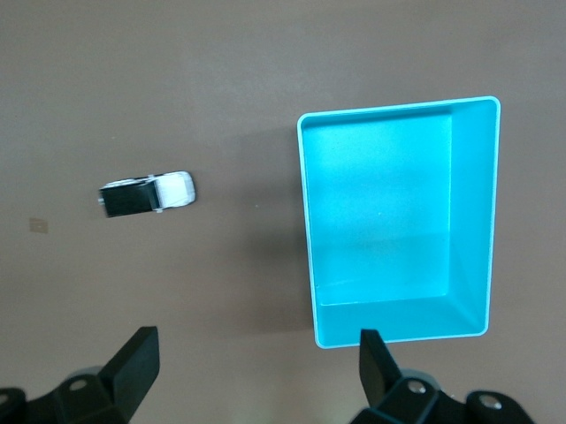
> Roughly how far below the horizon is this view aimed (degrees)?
77°.
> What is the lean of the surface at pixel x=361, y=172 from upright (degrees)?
90°.
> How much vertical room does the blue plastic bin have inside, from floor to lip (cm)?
9.7 centimetres.
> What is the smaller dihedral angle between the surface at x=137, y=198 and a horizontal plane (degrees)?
4°.
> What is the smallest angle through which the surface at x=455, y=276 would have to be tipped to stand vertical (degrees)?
4°.
